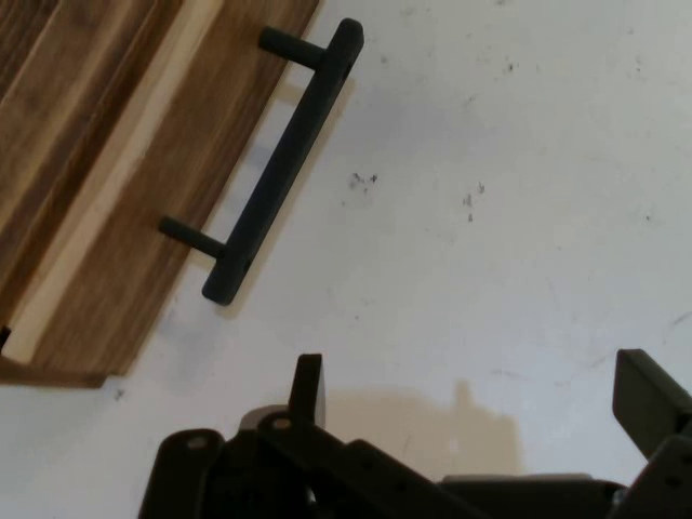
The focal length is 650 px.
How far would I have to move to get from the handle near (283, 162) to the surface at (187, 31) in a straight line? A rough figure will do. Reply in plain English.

Roughly 8 cm in a straight line.

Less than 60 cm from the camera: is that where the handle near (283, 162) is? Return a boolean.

True

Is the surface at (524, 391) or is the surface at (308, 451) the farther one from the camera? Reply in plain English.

The surface at (524, 391) is further.

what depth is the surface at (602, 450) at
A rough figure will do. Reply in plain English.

Depth: 38 cm.

